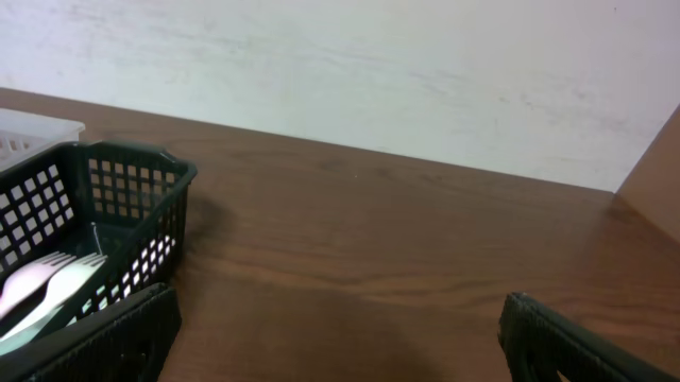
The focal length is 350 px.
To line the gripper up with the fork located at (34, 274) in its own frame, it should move 0.239 m to the left and 0.102 m down.
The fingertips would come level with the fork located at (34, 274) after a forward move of 0.144 m.
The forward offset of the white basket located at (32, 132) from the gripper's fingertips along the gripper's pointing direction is 0.247 m.
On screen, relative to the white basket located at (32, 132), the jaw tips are lower.
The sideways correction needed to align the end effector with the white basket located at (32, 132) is 0.294 m to the left.
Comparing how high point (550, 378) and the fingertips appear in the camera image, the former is lower.
